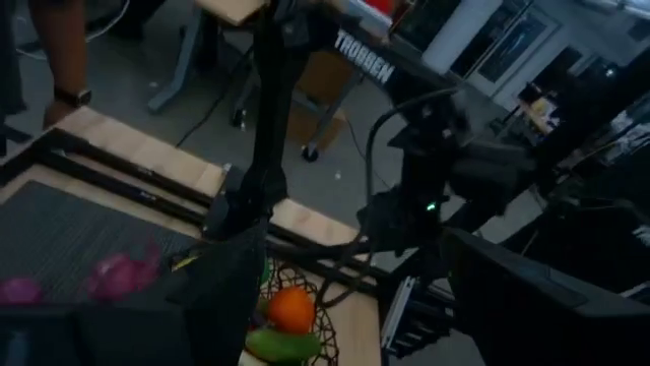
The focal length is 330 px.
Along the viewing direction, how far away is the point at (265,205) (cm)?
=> The depth is 58.8 cm.
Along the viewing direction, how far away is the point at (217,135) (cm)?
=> The depth is 227.3 cm.
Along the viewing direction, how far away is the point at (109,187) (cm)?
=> The depth is 60.5 cm.
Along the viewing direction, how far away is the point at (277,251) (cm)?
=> The depth is 68.9 cm.
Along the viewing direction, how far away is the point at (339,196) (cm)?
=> The depth is 247.9 cm.
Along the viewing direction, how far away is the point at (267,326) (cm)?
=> The depth is 50.1 cm.
